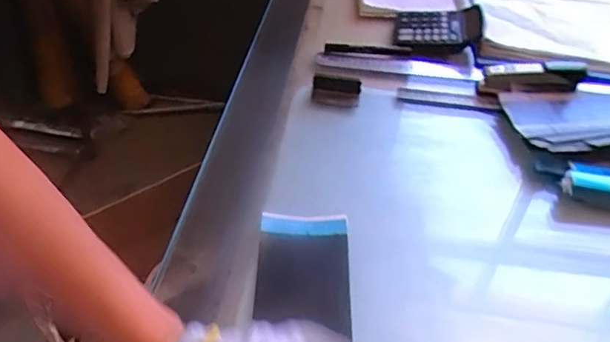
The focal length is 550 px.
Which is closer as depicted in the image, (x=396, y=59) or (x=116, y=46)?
(x=396, y=59)

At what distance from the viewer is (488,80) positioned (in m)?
0.88

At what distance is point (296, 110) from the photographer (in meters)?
0.82

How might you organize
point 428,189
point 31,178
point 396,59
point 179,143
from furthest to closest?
point 179,143 → point 396,59 → point 428,189 → point 31,178

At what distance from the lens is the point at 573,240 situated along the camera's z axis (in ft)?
2.29

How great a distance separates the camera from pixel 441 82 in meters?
0.88

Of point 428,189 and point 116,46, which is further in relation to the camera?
point 116,46

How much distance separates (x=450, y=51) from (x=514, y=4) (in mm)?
390

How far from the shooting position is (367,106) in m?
0.81

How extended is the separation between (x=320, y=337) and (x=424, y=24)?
73.2 centimetres

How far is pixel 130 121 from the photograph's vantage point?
6.324 feet

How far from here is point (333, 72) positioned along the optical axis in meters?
0.87

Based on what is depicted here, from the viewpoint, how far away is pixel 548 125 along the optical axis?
0.80 m

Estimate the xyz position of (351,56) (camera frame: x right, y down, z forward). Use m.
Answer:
(0.077, -0.188, 0.902)

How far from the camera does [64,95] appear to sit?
1964mm

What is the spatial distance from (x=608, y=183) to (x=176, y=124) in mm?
1412

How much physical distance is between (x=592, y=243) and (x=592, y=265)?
0.092ft

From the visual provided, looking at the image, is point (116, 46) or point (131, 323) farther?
point (116, 46)

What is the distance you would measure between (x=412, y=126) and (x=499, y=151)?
122mm

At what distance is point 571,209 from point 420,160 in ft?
0.66

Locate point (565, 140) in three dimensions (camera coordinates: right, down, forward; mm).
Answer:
(356, -42, 748)

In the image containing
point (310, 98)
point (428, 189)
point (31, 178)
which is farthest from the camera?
point (310, 98)

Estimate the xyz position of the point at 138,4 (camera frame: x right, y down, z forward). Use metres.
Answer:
(-0.549, -0.551, 1.822)
